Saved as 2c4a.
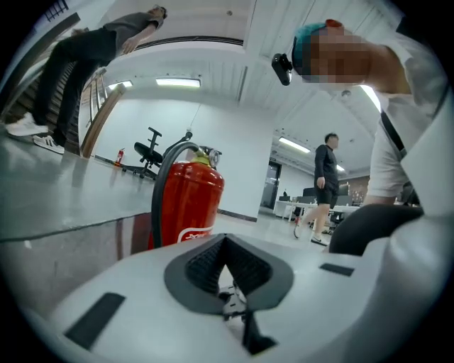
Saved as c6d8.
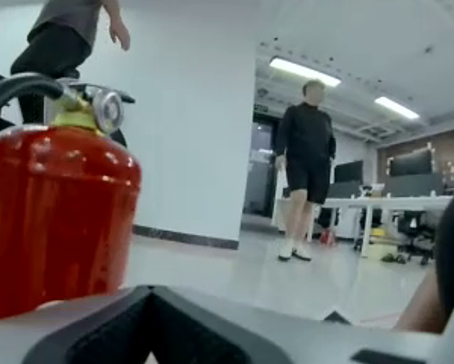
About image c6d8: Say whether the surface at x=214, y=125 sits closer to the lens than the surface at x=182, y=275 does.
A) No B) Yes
A
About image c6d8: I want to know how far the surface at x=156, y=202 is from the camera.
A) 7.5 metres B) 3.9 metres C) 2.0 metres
C
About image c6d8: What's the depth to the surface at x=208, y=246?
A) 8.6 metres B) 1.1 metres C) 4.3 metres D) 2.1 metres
D
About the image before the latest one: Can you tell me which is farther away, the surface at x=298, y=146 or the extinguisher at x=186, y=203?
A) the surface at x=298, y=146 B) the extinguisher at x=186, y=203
A
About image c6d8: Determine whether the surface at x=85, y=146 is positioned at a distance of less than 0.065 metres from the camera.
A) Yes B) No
B
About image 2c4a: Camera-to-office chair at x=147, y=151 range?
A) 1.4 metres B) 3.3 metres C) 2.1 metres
A
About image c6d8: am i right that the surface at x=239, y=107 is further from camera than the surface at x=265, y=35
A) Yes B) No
B
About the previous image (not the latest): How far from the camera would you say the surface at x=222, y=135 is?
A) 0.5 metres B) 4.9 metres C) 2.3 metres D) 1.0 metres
C
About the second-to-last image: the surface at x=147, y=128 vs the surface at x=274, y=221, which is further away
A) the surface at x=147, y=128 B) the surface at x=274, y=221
B
